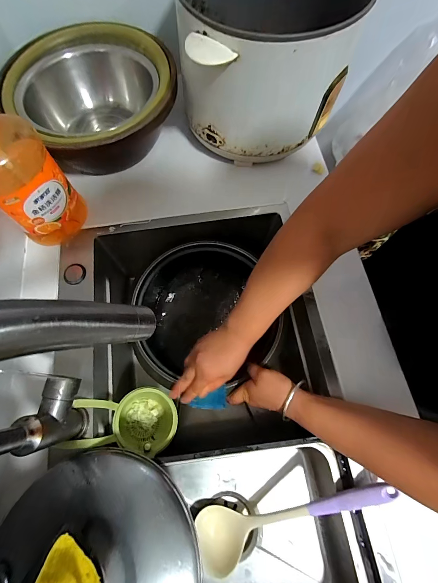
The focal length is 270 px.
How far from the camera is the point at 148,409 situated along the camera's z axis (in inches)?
19.80

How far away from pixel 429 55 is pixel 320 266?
0.64 metres

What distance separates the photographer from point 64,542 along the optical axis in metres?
0.22

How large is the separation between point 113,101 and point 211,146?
10.23 inches

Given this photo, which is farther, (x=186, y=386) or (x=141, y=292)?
(x=141, y=292)

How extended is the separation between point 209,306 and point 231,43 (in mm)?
468

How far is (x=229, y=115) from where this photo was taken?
0.45m

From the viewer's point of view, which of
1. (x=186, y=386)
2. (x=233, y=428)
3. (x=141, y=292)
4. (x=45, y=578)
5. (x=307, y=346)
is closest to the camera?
(x=45, y=578)

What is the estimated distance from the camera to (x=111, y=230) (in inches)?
19.67

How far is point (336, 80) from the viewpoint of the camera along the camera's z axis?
0.42 m

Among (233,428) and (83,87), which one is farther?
(233,428)

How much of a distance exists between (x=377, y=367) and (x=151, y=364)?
1.194 ft

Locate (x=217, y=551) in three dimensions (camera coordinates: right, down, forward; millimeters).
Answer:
(-5, 388, 415)

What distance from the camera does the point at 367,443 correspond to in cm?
34.7

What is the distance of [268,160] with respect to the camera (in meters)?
0.52

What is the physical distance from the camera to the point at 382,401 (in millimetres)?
406

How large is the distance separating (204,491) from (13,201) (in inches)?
21.32

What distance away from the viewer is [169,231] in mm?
516

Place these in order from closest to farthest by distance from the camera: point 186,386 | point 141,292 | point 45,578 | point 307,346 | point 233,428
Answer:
point 45,578, point 186,386, point 307,346, point 141,292, point 233,428

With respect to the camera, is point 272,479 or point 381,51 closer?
point 272,479

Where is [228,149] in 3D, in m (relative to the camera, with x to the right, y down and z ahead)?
(0.016, -0.272, 0.503)

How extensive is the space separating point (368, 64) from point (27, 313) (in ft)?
3.17

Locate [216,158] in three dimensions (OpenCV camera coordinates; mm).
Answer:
(-9, -280, 554)
